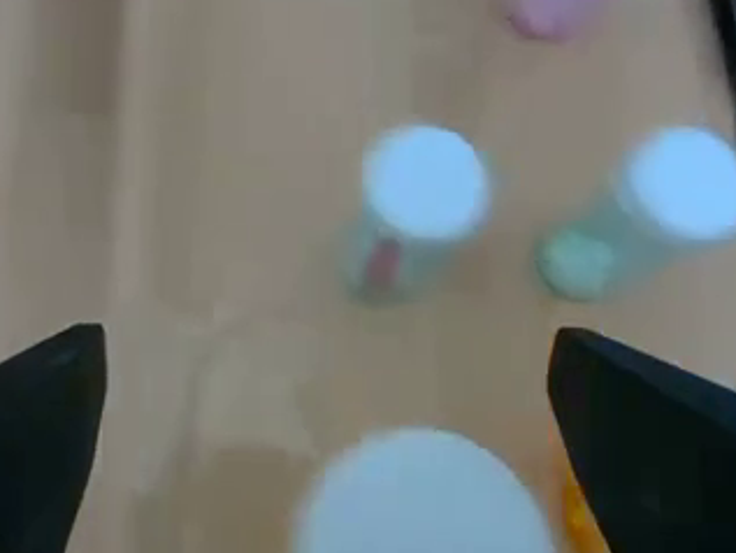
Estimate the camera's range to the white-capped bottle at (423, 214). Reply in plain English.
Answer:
The estimated depth of the white-capped bottle at (423, 214) from the camera is 15.8 cm.
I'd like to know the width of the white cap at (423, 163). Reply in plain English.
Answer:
Measured across, the white cap at (423, 163) comes to 2.7 cm.
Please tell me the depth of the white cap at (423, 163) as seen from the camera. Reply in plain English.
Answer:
The white cap at (423, 163) lies at roughly 16.2 cm from the camera.
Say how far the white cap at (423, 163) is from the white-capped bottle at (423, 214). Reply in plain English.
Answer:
The vector from the white cap at (423, 163) to the white-capped bottle at (423, 214) has a length of 1.2 cm.
